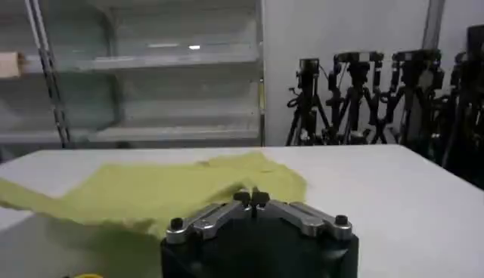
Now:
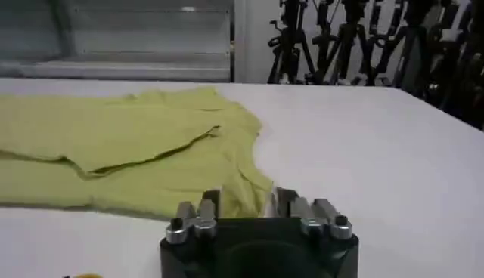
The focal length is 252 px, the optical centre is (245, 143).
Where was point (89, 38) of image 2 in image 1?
[137, 107]
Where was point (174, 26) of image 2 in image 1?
[207, 94]
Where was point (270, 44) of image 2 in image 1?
[289, 105]
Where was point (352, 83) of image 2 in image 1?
[363, 134]
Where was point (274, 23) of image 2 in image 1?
[292, 89]
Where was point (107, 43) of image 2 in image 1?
[151, 110]
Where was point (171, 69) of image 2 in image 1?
[209, 132]
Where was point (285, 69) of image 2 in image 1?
[304, 126]
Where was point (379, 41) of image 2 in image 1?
[382, 98]
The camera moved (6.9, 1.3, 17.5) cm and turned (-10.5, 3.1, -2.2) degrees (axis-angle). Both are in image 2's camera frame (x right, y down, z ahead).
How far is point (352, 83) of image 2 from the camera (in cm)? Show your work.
Match in image 1: (363, 134)
Lens distortion: small
Without the rotation = (363, 134) rotated by (10.5, -3.1, 2.2) degrees = (350, 92)
Shift in y = 92 - 83 = 9 px, too small to triangulate
Depth by eye ≈ 122.9 cm
